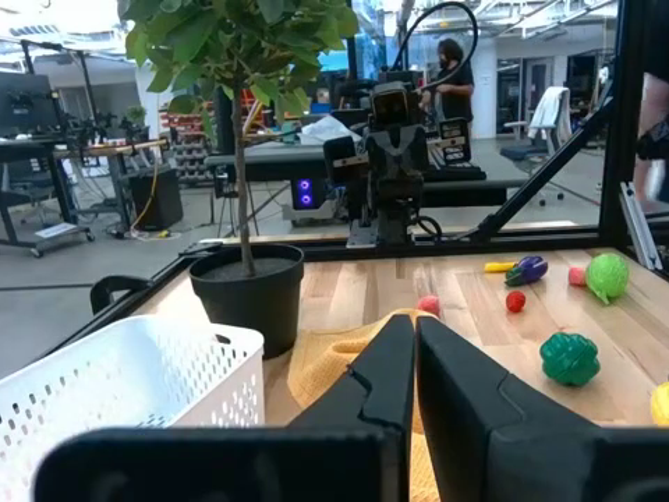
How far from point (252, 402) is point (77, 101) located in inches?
215.85

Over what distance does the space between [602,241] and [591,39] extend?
4.400 metres

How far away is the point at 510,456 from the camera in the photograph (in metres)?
0.048

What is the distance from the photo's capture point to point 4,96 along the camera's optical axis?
3925 mm

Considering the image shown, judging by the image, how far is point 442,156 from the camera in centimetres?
61.7

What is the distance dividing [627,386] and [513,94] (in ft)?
14.755

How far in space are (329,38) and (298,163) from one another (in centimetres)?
78.4

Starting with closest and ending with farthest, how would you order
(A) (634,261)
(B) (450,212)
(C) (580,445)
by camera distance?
(C) (580,445), (A) (634,261), (B) (450,212)

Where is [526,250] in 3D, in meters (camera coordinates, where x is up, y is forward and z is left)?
(0.001, 0.762, -0.335)

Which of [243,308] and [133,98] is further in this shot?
[133,98]

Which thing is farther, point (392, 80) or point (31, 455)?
point (392, 80)

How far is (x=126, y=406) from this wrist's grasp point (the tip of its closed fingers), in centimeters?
37.0

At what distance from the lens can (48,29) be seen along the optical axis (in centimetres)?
464.5

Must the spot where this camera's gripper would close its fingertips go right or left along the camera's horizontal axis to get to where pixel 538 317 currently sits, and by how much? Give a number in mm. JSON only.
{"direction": "right", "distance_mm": 230}

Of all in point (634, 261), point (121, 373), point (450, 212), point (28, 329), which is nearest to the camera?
point (121, 373)

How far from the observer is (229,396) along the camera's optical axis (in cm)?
30.5

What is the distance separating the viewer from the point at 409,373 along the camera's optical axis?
0.073 m

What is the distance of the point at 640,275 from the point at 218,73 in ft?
2.039

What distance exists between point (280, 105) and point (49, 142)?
4071 mm

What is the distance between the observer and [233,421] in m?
0.316

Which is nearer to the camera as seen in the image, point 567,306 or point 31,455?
point 31,455

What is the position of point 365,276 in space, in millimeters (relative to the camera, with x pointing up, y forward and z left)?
(-40, 696, -50)

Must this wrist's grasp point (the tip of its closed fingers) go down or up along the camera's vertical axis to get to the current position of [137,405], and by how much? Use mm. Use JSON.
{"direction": "down", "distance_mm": 116}

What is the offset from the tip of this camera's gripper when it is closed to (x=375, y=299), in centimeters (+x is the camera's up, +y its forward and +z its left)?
(-4.5, 50.5, -3.8)

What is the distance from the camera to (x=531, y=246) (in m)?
0.761

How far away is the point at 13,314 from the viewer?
8.775 ft

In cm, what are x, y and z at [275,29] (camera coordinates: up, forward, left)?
(19.2, 39.7, 5.0)
